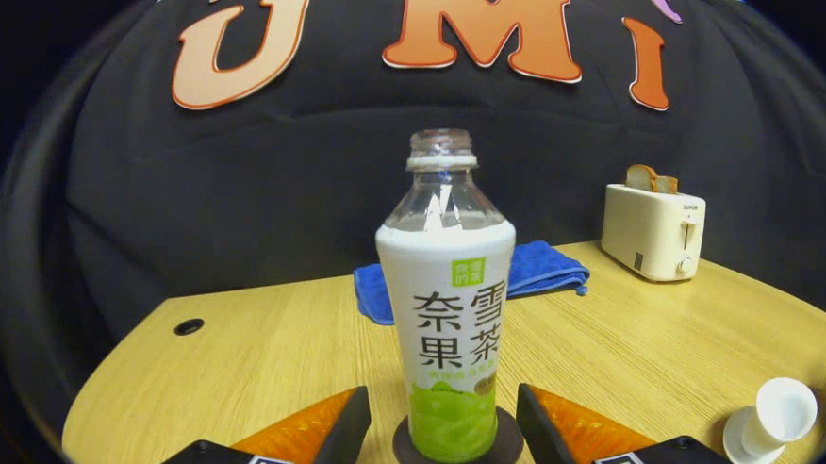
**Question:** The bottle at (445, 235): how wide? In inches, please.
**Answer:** 2 inches

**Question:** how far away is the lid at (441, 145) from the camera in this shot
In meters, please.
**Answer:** 0.11 meters

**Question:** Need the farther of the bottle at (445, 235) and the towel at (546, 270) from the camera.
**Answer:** The towel

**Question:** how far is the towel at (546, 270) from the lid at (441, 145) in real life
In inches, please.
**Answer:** 15 inches

